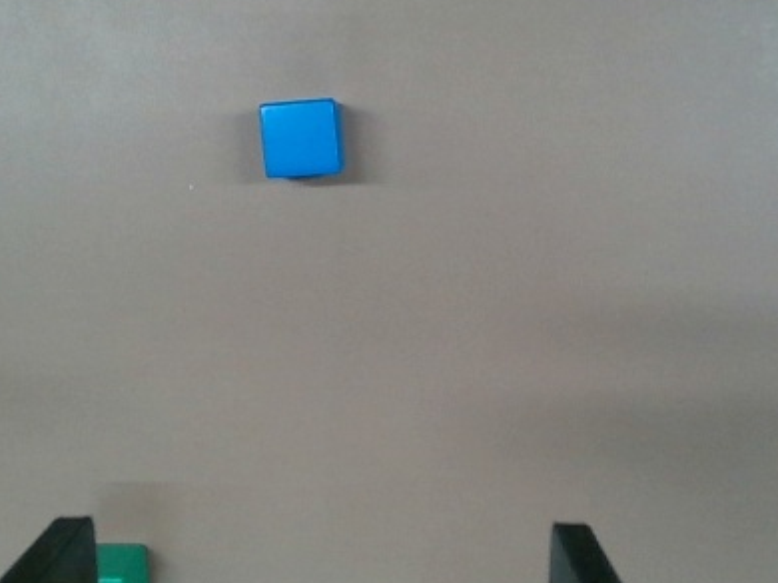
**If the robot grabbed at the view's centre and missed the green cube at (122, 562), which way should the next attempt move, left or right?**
left

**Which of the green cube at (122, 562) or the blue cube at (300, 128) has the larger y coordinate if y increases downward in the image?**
the green cube

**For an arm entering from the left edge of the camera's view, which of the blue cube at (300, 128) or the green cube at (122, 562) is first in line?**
the green cube

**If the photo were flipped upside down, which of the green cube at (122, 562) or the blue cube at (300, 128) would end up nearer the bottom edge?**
the blue cube

